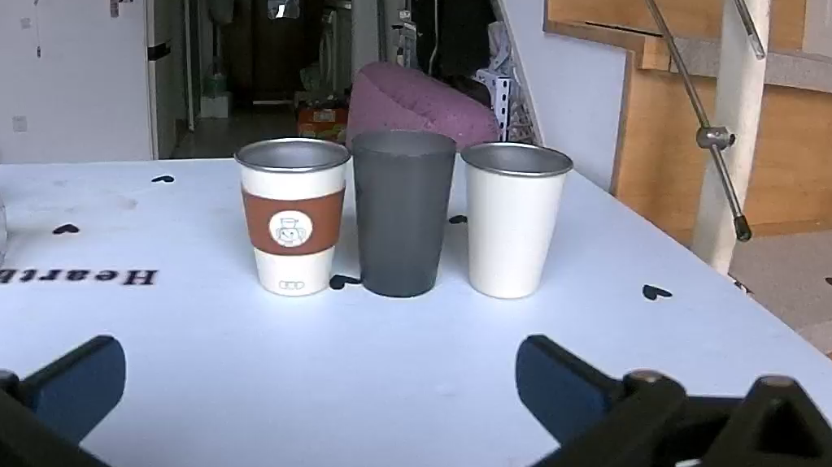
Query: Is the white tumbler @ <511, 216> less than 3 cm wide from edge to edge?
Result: No.
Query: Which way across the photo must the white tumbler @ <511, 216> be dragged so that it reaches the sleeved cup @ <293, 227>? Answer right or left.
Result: Left.
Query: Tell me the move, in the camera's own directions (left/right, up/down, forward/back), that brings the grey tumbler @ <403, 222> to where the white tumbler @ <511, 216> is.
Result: Right: 7.3 cm, then up: 0.5 cm, then back: 1.3 cm.
